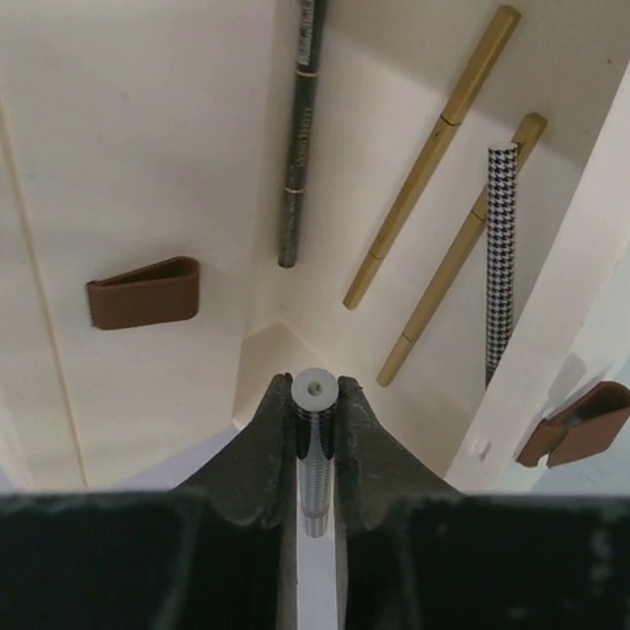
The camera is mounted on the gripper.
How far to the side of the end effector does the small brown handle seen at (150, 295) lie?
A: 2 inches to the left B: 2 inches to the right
A

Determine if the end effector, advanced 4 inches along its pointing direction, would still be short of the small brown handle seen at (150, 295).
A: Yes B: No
B

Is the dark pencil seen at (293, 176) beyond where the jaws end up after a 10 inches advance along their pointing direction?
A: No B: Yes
A

